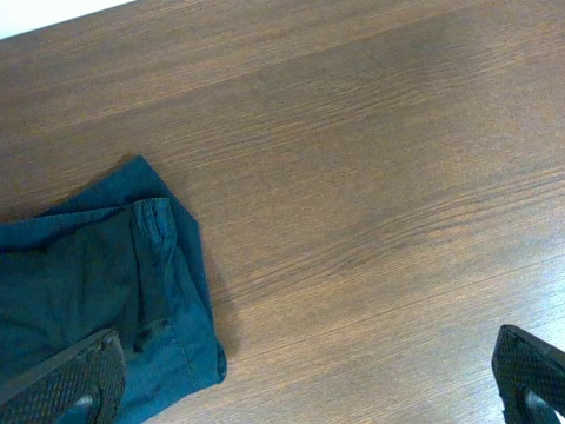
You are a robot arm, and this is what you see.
the cloth at (x=178, y=365) separation from fingertips (inches)	14.0
